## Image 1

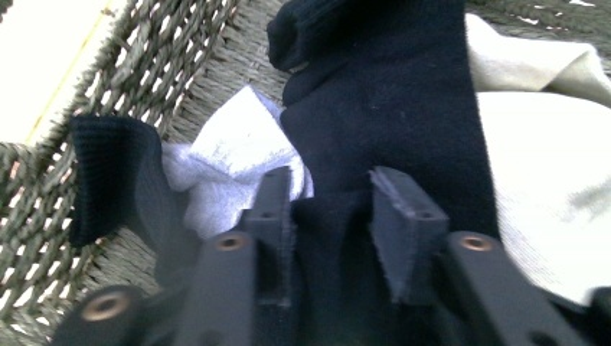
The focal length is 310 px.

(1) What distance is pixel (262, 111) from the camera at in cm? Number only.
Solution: 13.9
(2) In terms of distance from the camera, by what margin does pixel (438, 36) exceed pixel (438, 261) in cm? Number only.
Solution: 4.4
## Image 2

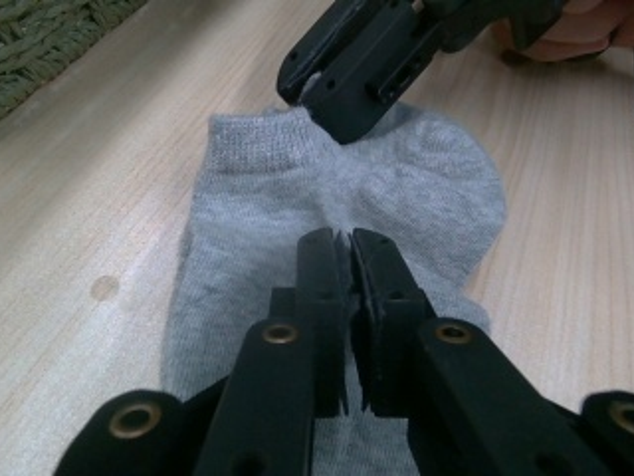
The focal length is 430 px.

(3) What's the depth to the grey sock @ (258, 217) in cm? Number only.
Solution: 10.2
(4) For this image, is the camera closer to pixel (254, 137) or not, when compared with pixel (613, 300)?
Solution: yep
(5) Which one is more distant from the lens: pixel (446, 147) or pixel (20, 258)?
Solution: pixel (446, 147)
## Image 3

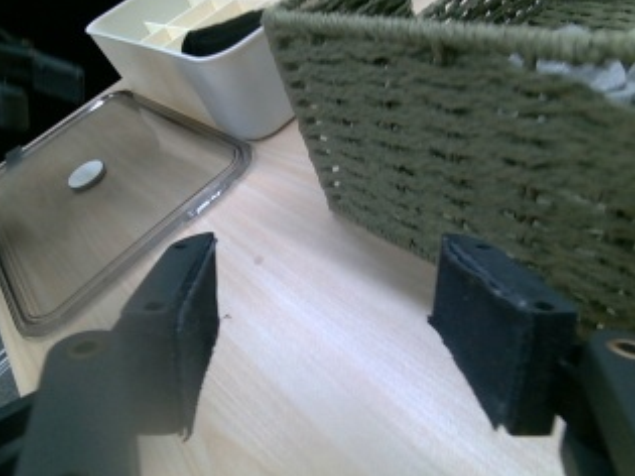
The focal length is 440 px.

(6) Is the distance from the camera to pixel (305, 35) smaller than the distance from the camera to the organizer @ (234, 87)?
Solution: yep
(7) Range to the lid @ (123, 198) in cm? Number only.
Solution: 34.3
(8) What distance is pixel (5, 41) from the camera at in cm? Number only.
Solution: 29.6
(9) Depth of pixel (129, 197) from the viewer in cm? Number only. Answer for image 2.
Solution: 11.3
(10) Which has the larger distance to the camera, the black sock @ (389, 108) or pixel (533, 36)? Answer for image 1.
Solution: pixel (533, 36)
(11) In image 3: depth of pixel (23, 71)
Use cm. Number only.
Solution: 29.7
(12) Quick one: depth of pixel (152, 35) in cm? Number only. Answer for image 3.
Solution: 45.6
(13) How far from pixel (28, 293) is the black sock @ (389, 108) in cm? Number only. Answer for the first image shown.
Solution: 18.7
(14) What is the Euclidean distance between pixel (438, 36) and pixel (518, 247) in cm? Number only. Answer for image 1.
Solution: 7.6
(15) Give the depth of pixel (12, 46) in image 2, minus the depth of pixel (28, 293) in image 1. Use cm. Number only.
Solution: -4.6
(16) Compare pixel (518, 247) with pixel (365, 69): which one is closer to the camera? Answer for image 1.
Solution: pixel (518, 247)
